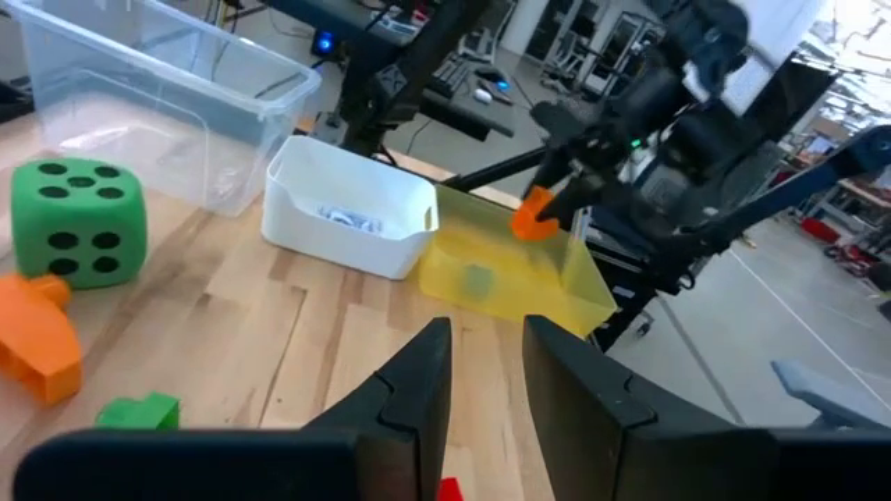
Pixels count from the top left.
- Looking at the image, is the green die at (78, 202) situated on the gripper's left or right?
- left
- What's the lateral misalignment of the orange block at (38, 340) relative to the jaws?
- 275 millimetres to the left
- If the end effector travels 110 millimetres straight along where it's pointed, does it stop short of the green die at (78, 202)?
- yes
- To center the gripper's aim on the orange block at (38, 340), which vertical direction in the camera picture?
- down
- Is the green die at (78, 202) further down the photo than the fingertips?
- no
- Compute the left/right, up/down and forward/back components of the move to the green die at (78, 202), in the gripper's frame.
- 284 millimetres to the left, 20 millimetres down, 224 millimetres forward
